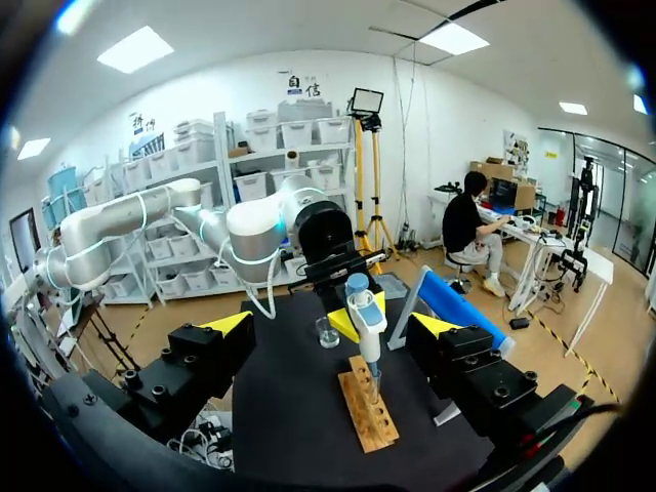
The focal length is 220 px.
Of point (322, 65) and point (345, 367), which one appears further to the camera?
point (322, 65)

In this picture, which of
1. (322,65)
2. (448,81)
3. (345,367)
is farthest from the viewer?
(448,81)

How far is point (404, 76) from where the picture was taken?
2.10 metres

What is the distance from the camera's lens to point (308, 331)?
680 millimetres

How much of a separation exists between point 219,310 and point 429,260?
247.3cm

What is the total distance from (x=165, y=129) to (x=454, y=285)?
362.0 centimetres

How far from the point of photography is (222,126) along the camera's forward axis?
148.3 cm

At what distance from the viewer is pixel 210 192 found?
1.70 metres

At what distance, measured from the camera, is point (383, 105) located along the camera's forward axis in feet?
7.25

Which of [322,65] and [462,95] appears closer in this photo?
[322,65]

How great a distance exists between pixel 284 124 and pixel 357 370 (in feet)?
5.98

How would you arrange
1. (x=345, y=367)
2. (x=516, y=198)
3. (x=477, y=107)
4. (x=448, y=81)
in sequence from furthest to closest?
(x=477, y=107), (x=448, y=81), (x=516, y=198), (x=345, y=367)

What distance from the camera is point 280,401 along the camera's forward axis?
434 millimetres

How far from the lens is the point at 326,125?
66.30 inches

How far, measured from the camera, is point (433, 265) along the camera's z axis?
2.38m

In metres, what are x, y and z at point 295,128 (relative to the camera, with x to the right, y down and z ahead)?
(-0.314, -0.955, 1.676)

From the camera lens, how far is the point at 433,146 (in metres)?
2.54

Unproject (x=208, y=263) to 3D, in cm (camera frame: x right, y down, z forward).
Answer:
(-135.2, 26.7, 208.6)

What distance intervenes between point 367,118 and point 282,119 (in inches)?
35.17

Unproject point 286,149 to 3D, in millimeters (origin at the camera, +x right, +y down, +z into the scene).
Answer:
(-382, -755, 1673)

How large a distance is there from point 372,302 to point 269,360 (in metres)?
0.54

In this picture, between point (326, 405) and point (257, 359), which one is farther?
point (257, 359)

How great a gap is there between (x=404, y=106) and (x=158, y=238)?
324.0 centimetres
